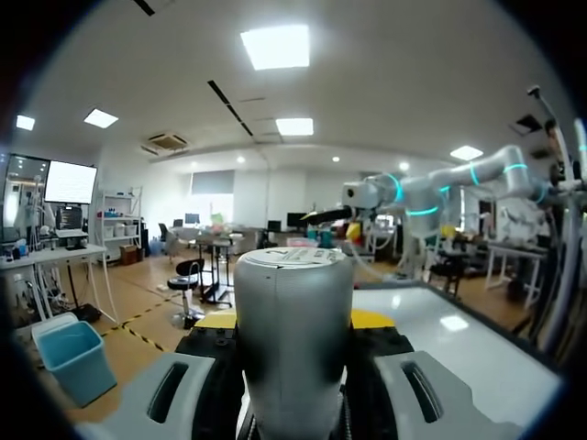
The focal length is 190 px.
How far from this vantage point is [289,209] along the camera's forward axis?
4.665 m

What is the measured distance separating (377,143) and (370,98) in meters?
1.541

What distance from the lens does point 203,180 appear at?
15.327 feet

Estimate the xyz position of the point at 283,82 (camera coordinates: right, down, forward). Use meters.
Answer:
(-0.174, -1.749, 1.881)

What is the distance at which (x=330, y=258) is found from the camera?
8.2 cm

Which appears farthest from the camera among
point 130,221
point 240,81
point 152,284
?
point 130,221

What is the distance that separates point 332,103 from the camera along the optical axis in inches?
90.85

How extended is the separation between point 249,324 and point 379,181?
545mm

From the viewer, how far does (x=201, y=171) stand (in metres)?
4.691

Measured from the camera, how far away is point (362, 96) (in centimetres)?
204.6

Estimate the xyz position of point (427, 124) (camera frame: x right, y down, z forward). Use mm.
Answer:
(2114, -1679, 2318)

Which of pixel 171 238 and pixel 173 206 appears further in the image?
pixel 173 206

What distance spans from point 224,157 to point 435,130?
446.8 cm

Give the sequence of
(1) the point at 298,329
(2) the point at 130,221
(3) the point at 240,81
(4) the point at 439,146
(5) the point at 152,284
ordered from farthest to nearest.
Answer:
1. (2) the point at 130,221
2. (4) the point at 439,146
3. (5) the point at 152,284
4. (3) the point at 240,81
5. (1) the point at 298,329

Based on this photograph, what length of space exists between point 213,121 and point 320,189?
2.918 metres

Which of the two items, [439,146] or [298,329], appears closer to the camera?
[298,329]

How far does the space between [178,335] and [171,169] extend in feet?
15.416

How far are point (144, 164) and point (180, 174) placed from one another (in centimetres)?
124.9

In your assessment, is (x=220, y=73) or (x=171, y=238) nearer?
(x=220, y=73)

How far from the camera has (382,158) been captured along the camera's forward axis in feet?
13.248

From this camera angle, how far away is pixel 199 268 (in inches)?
59.54

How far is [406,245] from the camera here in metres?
2.092

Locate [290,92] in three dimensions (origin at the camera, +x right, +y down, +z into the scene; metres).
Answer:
(-0.103, -1.754, 2.084)
